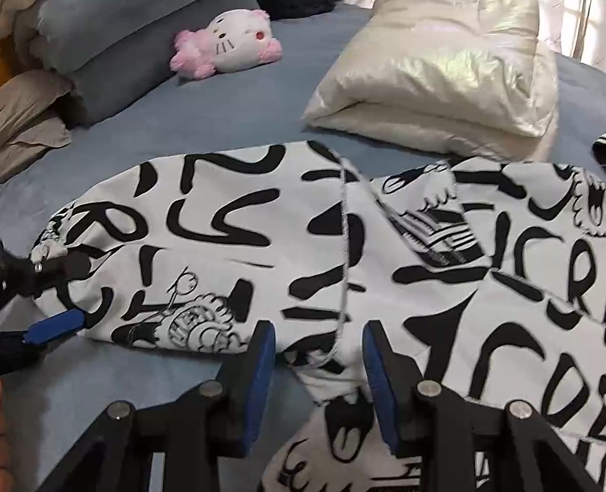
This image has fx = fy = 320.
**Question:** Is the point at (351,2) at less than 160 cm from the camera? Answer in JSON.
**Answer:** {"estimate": true}

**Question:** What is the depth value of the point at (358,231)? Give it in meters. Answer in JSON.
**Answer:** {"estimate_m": 0.219}

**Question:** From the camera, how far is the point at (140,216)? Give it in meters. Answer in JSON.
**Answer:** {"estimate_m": 0.277}

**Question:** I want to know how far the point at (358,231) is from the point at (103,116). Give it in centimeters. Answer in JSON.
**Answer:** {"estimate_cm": 61.2}

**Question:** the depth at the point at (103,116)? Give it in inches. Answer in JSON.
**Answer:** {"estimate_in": 20.6}

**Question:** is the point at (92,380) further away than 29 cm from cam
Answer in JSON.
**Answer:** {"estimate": false}

